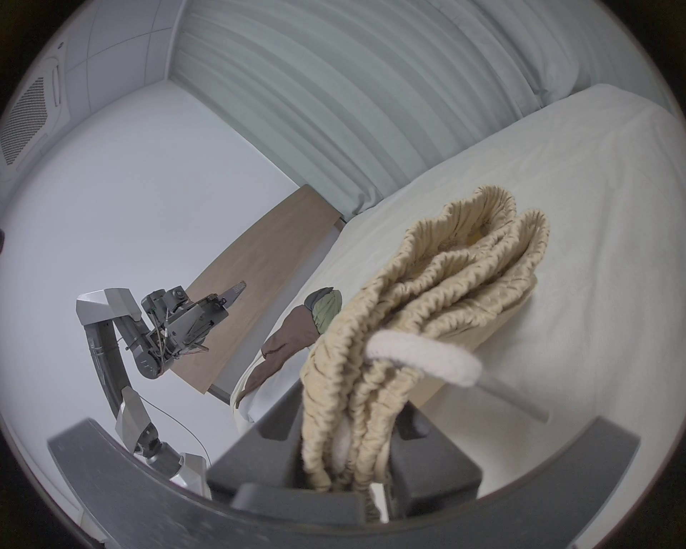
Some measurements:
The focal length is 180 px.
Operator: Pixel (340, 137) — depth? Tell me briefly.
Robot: About 102.7 cm from the camera.
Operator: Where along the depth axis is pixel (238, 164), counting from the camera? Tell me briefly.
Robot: Estimated at 116.0 cm.
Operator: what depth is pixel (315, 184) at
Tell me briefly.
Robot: 132.6 cm, roughly.
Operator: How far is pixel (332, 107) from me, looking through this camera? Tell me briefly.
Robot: Approximately 88.5 cm.
